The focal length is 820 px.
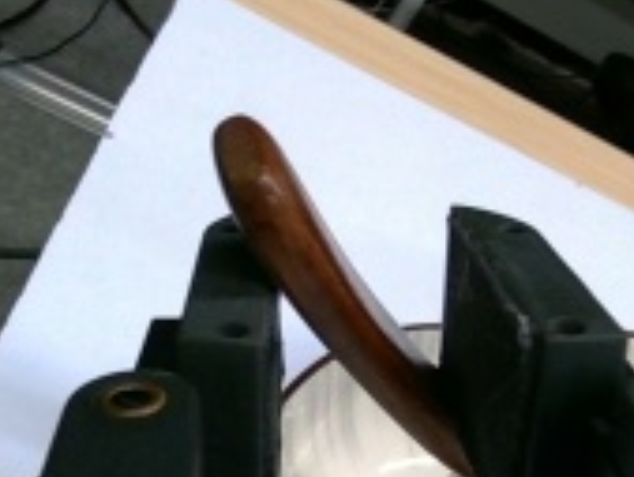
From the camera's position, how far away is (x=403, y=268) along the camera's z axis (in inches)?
10.97

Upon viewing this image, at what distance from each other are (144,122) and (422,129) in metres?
0.133

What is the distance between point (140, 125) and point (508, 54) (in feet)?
6.672

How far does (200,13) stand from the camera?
33.2 centimetres

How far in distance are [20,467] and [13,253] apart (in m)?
0.928

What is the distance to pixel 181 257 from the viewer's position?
9.20 inches

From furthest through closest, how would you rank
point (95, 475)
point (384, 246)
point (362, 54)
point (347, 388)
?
point (362, 54)
point (384, 246)
point (347, 388)
point (95, 475)

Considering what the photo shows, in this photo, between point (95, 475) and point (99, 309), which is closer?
point (95, 475)

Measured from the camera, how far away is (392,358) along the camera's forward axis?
0.328 ft

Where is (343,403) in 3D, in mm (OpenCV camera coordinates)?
(6, 38, 184)

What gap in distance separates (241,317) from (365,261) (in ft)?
0.621

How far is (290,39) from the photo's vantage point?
352 millimetres

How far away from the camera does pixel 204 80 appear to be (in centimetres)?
30.1

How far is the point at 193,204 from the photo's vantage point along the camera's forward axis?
0.251 meters

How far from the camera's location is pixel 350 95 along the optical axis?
34.2 centimetres

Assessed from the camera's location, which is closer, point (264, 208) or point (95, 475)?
point (95, 475)

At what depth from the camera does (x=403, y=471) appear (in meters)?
0.197

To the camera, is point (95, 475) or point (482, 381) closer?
point (95, 475)

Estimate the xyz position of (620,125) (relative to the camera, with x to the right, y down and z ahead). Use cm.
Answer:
(42.7, -15.7, 115.5)

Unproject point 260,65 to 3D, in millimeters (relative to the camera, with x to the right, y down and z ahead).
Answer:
(-22, -68, 326)

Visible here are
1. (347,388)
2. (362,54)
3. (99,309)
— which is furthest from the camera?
(362,54)

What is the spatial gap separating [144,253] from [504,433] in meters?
0.159
